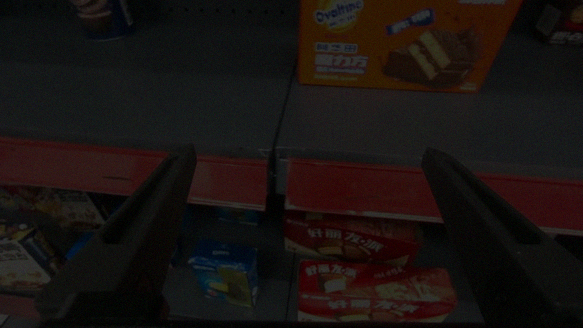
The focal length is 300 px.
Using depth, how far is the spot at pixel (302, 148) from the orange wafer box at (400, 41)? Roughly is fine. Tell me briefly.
Close to 12 centimetres.
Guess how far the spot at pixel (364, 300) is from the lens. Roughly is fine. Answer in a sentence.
The spot at pixel (364, 300) sits about 41 centimetres away.
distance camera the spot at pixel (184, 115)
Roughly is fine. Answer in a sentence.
The camera is 24 centimetres from the spot at pixel (184, 115).
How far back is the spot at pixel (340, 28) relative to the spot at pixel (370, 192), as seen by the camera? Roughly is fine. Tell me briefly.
About 3 centimetres.
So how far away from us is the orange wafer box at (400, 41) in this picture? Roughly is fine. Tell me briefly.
23 centimetres from the camera.
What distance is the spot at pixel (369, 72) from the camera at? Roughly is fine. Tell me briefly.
25 centimetres.
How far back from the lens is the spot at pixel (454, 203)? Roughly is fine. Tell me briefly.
Somewhere near 10 centimetres.
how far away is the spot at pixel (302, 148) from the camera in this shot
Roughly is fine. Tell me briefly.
Depth: 20 centimetres.
